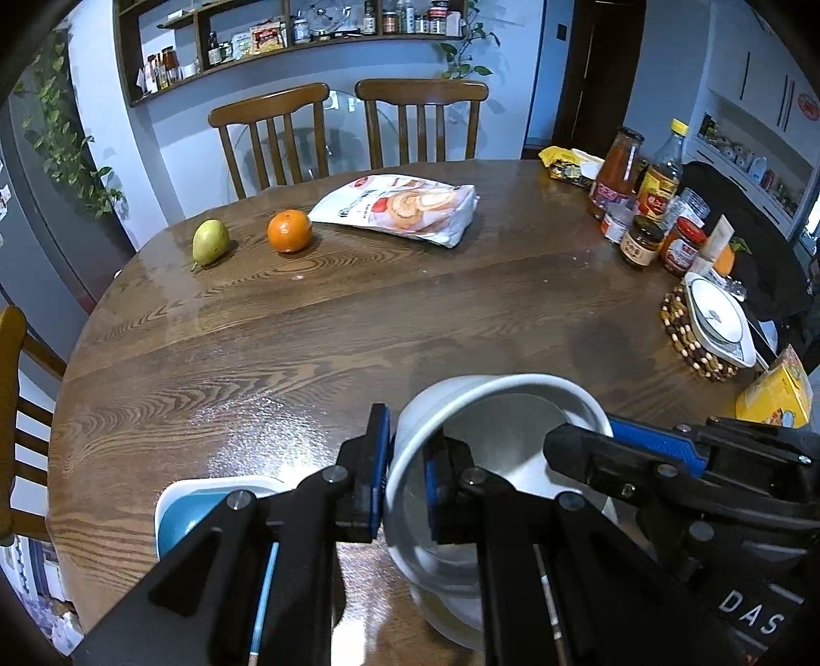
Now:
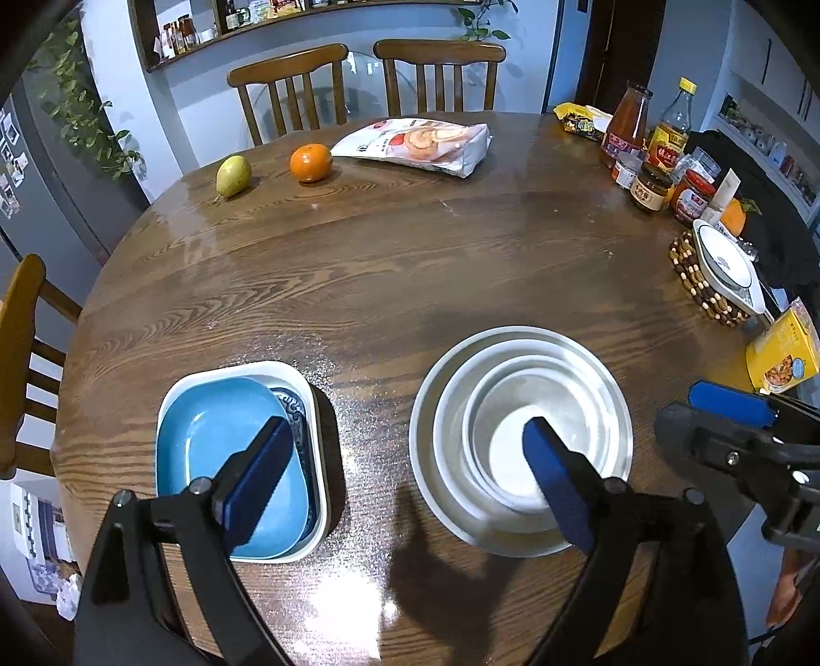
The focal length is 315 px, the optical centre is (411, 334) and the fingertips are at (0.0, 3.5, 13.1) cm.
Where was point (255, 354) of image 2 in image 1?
[244, 456]
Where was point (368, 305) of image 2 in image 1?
[356, 406]
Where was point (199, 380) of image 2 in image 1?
[192, 486]
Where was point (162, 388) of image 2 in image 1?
[154, 481]
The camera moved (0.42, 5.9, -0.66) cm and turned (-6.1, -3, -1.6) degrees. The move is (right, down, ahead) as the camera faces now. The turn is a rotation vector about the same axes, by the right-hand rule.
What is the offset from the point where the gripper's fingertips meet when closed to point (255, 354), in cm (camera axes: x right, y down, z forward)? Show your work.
Match in image 1: (244, 456)
Lens distortion: too large to triangulate
Estimated depth: about 25.5 cm
Right of the camera: about -13.8 cm
Down from the camera: about 1.7 cm
Offset = (right, down, depth) - fingertips = (-13.8, 1.7, 25.5) - (0.0, 3.5, 13.1) = (-13.8, -1.8, 12.4) cm
Between the fingers? no
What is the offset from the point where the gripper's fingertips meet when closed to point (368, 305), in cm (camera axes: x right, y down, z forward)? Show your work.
Match in image 1: (356, 406)
Lens distortion: small
With the camera's turn undone = (356, 406) rotated by (6.1, 3, 1.6) degrees = (372, 370)
Disparity in y = 370 - 305 = 65 px
Pixels from centre = 370 - 334 = 36 px
Depth = (focal length * move down - pixels from centre * move ahead) / disparity = (315 * 5.9 - 36 * (-0.66)) / 65 = (1858.5 - (-23.76)) / 65 = 1882.26 / 65 = 29.0 cm
Right of the camera: about -4.0 cm
Down from the camera: about -2.8 cm
Offset = (right, down, depth) - fingertips = (-4.0, -2.8, 29.0) - (0.0, 3.5, 13.1) = (-4.0, -6.3, 15.9) cm
Between the fingers? no
